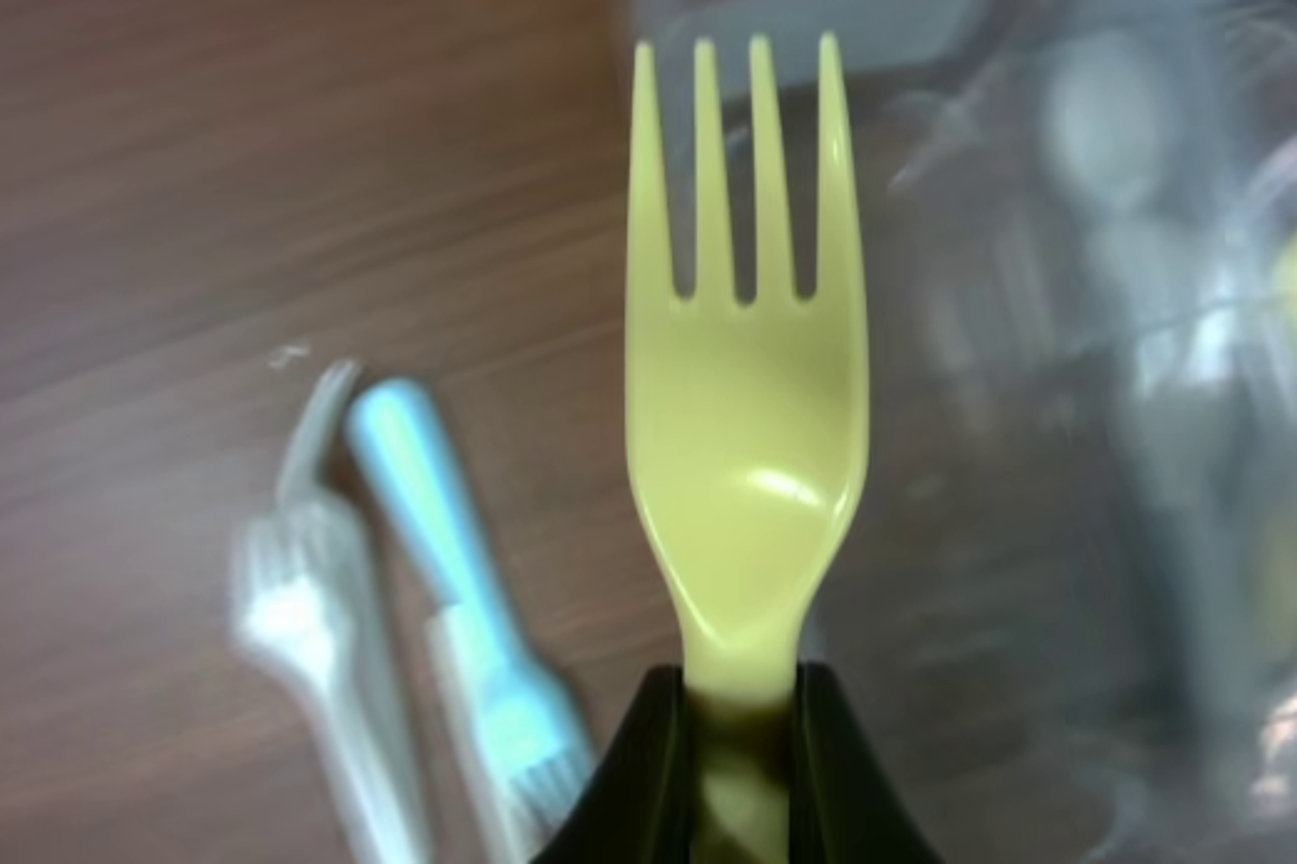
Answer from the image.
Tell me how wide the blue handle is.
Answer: roughly 2.6 cm
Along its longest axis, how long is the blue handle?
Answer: It measures roughly 10.1 cm.
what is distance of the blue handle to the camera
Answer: Looks like 26.9 cm.
